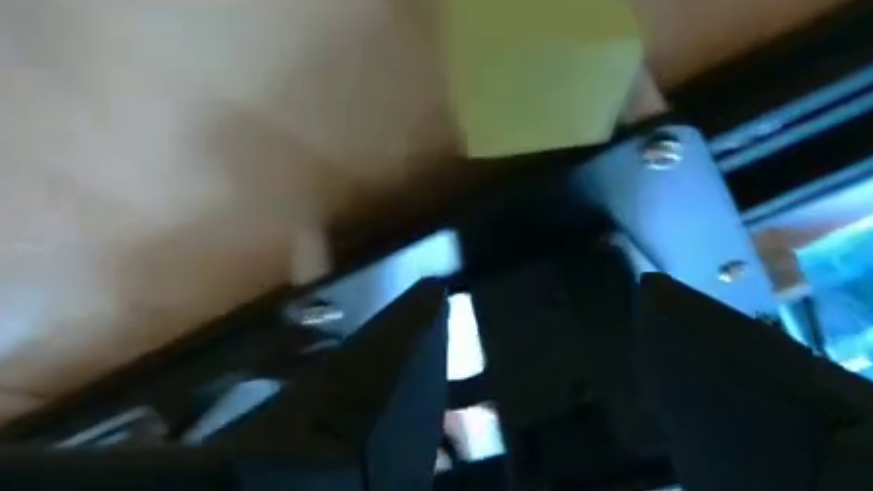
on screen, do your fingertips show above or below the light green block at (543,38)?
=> below
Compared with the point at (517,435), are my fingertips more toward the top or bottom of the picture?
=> top
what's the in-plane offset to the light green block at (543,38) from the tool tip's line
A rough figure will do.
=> 0 mm right, then 44 mm up
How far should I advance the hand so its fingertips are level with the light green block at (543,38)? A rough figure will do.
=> 14 mm
